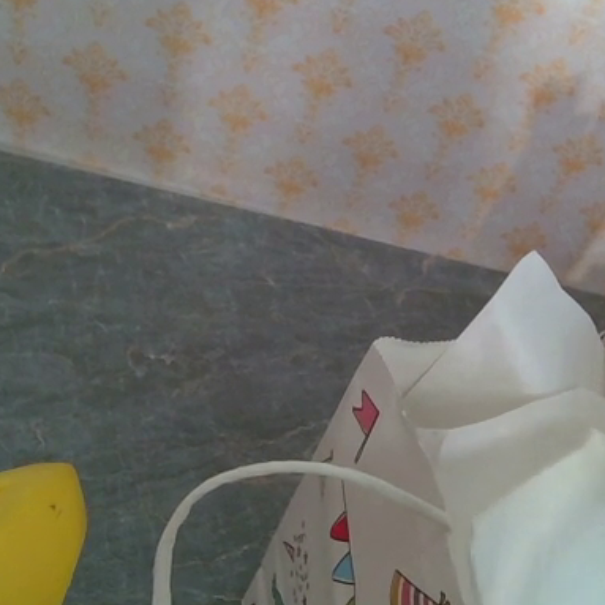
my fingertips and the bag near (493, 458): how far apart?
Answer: 11.0 cm.
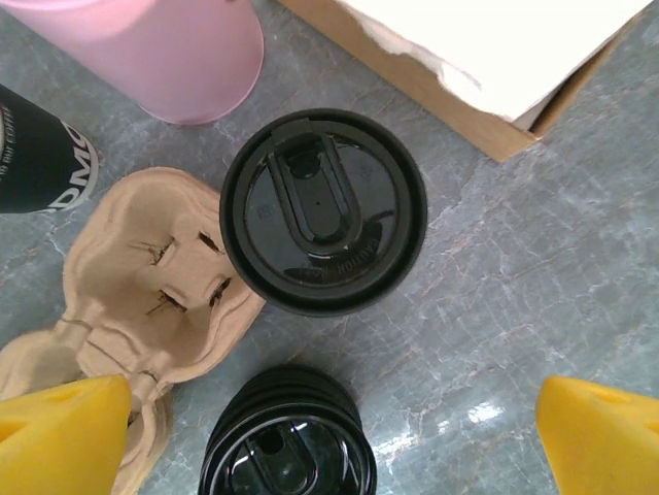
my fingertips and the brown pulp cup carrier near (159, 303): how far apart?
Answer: 19.7 cm.
